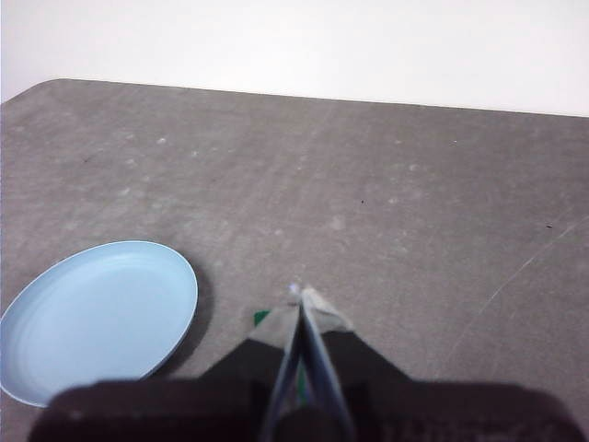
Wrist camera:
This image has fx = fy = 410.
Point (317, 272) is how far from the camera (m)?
Maybe 0.477 m.

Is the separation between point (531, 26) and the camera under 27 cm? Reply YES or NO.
NO

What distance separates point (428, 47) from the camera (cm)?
Approximately 68.9 cm.

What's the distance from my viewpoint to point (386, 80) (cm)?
Somewhere near 74.5 cm.

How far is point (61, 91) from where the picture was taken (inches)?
Roughly 35.8 in.

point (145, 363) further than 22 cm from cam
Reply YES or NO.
YES

